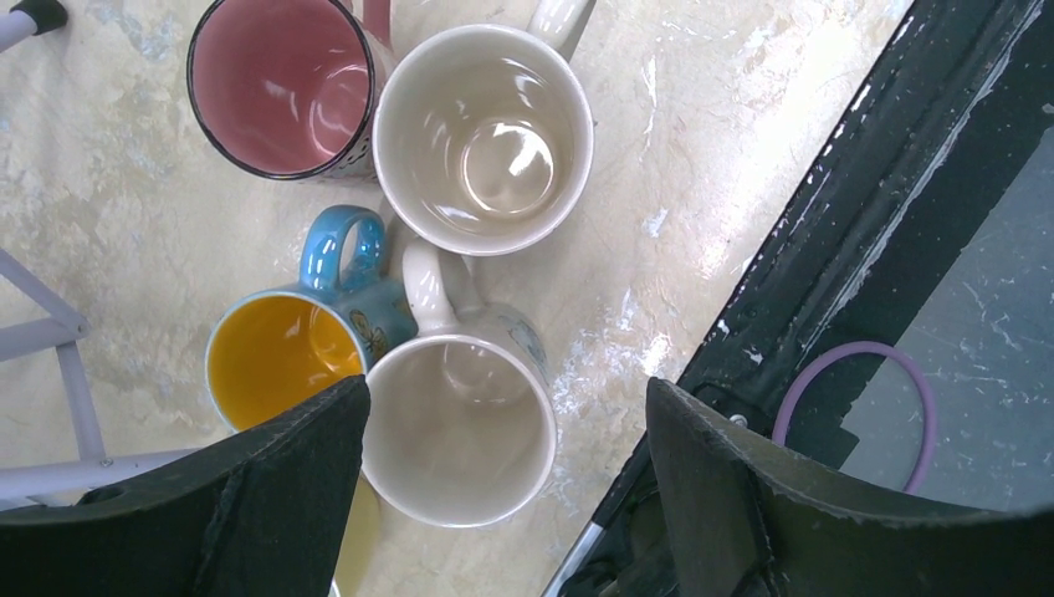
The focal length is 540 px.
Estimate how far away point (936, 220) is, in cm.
34.0
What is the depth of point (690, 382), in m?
0.369
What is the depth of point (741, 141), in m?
0.345
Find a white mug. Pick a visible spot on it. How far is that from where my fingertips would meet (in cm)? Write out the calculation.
Where the fingertips would meet: pixel (506, 391), depth ≈ 14.8 cm
White mug: pixel (459, 440), depth ≈ 31.4 cm
Forward = object depth - fingertip depth = 31.4 - 14.8 = 16.6 cm
Right of the fingertips ≈ -3.7 cm
Down from the fingertips ≈ 5.7 cm
Straight-line distance = √(forward² + right² + down²) = √(16.6² + (-3.7)² + 5.7²) = 17.9 cm
